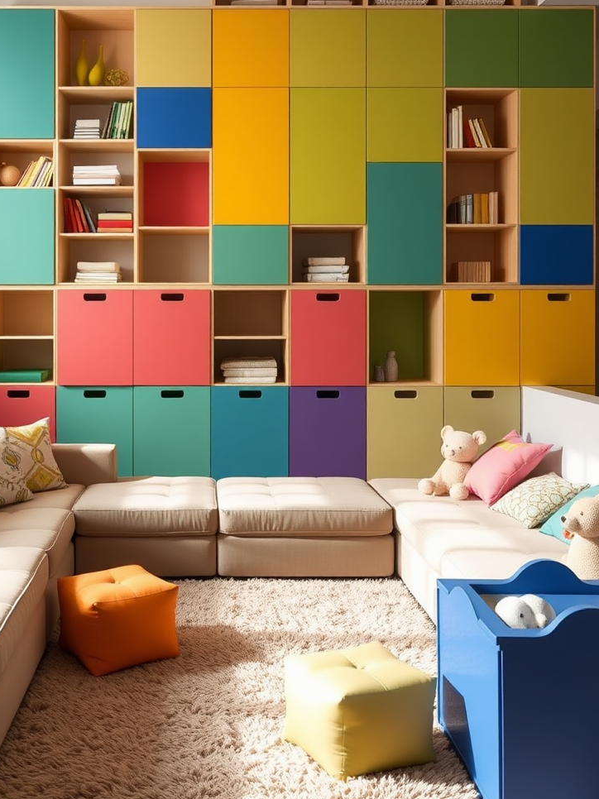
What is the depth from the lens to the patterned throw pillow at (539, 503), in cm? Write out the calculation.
Edges: (491, 509), (587, 485)
Actual size across the view ≈ 37.7 cm
Apparent size = √((587 - 491)² + (509 - 485)²) = 99 px
Focal length ≈ 870 px
Depth = focal length · actual size / apparent size = 870 · 37.7 / 99 = 331.3 cm
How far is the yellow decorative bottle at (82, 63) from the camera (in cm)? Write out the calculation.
Edges: (82, 40), (82, 86)
Actual size across the view ≈ 24.2 cm
Apparent size = 86 - 40 = 46 px
Depth = focal length · actual size / apparent size = 870 · 24.2 / 46 = 457.7 cm
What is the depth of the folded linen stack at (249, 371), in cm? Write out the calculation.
Edges: (221, 372), (277, 370)
Actual size across the view ≈ 29.2 cm
Apparent size = √((277 - 221)² + (372 - 370)²) = 56 px
Depth = focal length · actual size / apparent size = 870 · 29.2 / 56 = 453.6 cm
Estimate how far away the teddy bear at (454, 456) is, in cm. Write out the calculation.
Edges: (462, 430), (441, 495)
Actual size across the view ≈ 29.7 cm
Apparent size = √((462 - 441)² + (495 - 430)²) = 68 px
Depth = focal length · actual size / apparent size = 870 · 29.7 / 68 = 380.0 cm
